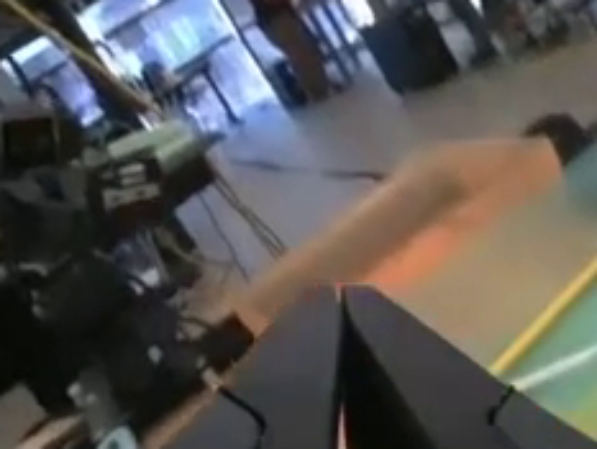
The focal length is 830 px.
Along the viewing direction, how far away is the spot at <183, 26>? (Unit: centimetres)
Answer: 427.0 cm
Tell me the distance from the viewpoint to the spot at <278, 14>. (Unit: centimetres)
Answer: 430.5 cm
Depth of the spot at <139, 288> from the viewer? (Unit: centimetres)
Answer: 78.6 cm
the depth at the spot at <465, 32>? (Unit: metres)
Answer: 4.133 m
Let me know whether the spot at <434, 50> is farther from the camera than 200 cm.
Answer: yes
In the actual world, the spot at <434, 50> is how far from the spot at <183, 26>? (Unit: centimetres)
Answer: 130.0 cm
